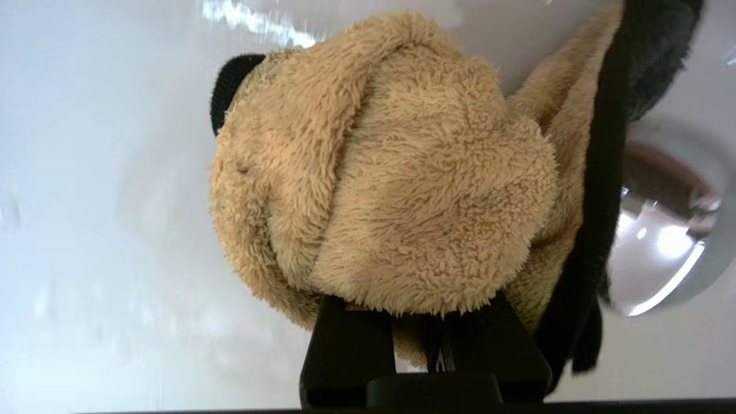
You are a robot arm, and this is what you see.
camera to the surface at column 476, row 355 distance pls
Give it in cm. Format: JSON Answer: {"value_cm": 7.4}
